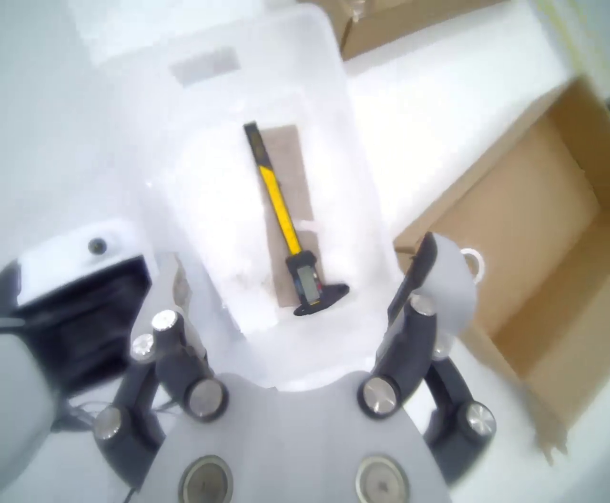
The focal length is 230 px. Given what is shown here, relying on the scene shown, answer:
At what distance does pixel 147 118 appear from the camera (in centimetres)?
26.6

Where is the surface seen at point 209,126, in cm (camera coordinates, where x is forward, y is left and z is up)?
(27.0, 10.4, 14.1)

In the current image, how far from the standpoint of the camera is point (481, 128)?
29.1 cm

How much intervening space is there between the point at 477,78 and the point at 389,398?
41.7cm

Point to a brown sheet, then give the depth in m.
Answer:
(290, 142), 0.276 m

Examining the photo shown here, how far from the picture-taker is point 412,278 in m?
0.089

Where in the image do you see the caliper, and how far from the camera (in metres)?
(308, 279), 0.268 metres

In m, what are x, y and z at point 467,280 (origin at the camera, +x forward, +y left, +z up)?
(0.077, -0.059, -0.013)

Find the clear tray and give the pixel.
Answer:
(333, 94)

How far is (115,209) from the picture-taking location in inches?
29.30

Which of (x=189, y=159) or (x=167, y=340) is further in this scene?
(x=189, y=159)

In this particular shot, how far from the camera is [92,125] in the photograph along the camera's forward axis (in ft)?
2.395

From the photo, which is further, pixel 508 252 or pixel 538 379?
pixel 508 252

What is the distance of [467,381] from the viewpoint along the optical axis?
30.5 centimetres

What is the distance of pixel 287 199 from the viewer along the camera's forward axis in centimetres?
27.8

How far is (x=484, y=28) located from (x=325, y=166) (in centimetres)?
31.2

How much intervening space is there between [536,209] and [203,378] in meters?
0.442

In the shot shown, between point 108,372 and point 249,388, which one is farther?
point 108,372

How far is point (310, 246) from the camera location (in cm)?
28.3

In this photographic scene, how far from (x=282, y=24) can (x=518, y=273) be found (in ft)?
1.385
